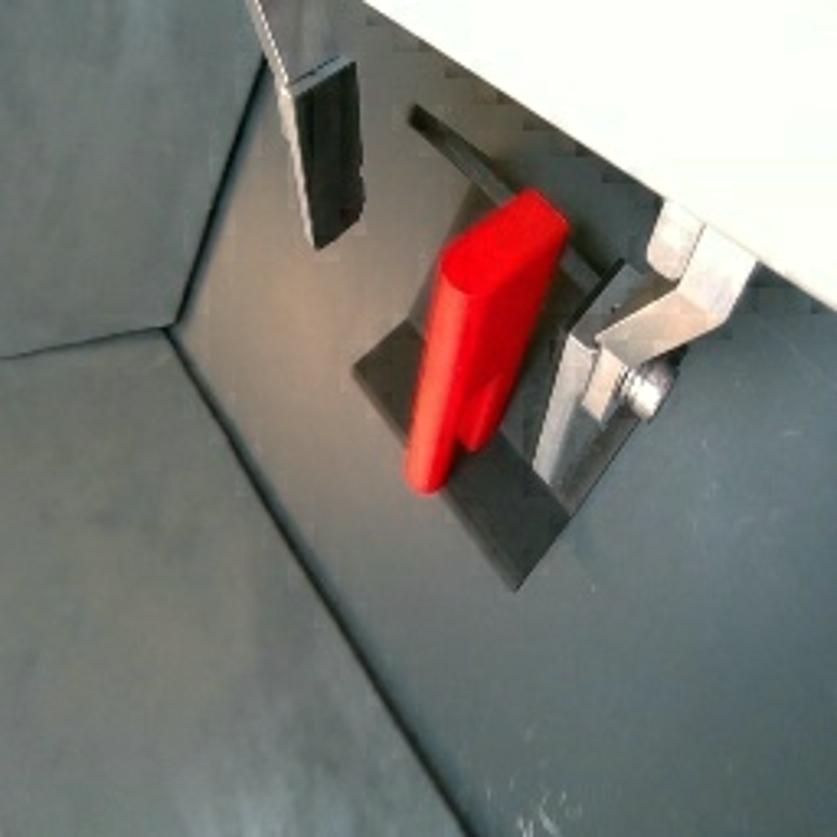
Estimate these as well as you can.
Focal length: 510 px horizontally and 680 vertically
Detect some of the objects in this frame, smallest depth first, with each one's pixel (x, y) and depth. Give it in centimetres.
red plastic block: [495, 276], 16.5 cm
black flat plate: [498, 498], 24.8 cm

